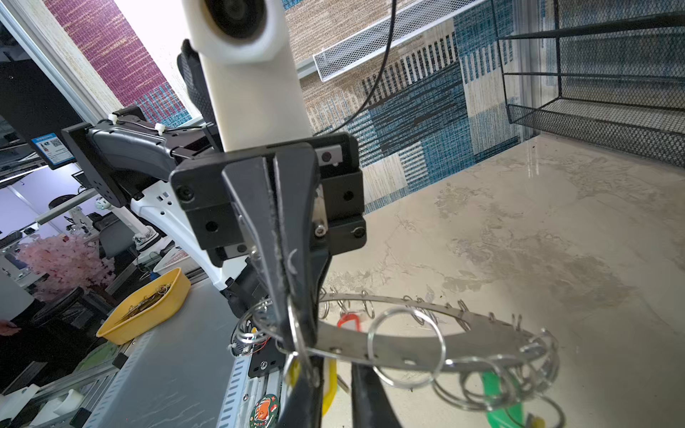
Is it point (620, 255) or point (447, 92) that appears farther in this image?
point (447, 92)

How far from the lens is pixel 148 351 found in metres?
0.625

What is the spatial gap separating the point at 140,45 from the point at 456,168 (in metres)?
0.859

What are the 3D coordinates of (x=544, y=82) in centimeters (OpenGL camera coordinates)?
(49.4, 28.9, -57.7)

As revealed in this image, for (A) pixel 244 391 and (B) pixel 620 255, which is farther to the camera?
(A) pixel 244 391

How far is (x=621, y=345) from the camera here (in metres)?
0.263

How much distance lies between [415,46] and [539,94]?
33.0 cm

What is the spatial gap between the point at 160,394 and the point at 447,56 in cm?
96.6

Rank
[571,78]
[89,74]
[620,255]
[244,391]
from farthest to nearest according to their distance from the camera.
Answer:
[89,74], [571,78], [244,391], [620,255]

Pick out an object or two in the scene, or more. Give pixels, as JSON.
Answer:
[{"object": "yellow tag", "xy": [330, 382]}, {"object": "disc", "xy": [344, 344]}]

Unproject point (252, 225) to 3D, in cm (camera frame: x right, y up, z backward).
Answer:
(-3.4, -0.5, -9.3)

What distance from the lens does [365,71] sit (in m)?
0.602

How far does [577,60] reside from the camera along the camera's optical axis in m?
0.505

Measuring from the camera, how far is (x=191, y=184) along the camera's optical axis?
0.119 m

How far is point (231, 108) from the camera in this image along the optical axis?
12.2 centimetres

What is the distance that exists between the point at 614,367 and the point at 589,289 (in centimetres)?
9.5

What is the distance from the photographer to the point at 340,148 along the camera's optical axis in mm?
146

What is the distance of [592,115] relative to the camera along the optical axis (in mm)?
504
